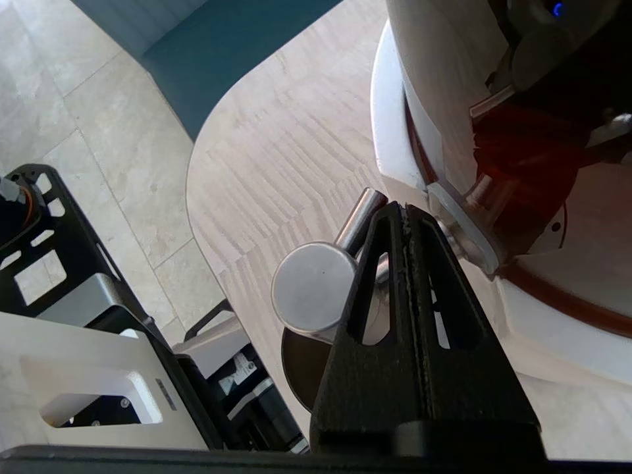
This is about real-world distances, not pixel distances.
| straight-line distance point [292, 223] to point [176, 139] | 1349 mm |
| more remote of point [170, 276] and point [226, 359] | point [170, 276] |
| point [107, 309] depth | 527 mm |
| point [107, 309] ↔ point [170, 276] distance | 960 mm |
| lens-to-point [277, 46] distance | 882 mm |
